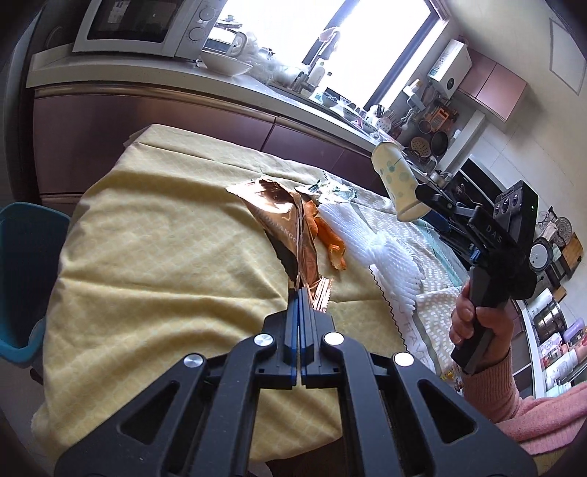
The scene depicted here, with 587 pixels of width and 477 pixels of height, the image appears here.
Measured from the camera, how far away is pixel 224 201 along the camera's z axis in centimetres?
25.4

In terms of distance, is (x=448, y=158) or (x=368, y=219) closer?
(x=368, y=219)

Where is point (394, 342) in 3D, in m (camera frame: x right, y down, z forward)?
(0.122, 0.130, 0.239)

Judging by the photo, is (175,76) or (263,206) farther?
(175,76)

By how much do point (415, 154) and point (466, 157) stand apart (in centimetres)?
54.2

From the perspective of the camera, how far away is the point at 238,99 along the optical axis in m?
0.49

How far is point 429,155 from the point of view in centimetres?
171.9

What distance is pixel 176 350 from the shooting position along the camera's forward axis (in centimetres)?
12.5

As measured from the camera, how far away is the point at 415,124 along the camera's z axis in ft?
5.39

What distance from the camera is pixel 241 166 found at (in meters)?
0.34

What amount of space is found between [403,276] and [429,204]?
0.12 metres

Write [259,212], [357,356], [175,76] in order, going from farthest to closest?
[175,76] → [259,212] → [357,356]

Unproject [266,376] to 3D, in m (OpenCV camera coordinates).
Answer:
(-0.010, 0.046, 0.065)

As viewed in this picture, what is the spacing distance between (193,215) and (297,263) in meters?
0.15

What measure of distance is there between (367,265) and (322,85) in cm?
121.7

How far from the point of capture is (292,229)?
119 millimetres

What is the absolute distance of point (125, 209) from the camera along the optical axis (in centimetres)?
17.3

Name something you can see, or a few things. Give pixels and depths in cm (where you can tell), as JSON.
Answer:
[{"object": "copper foil wrapper", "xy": [284, 224], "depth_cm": 11.9}, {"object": "blue bin", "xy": [22, 286]}, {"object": "orange peel", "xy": [328, 235], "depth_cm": 30.4}, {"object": "yellow cloth", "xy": [165, 257], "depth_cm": 16.9}]
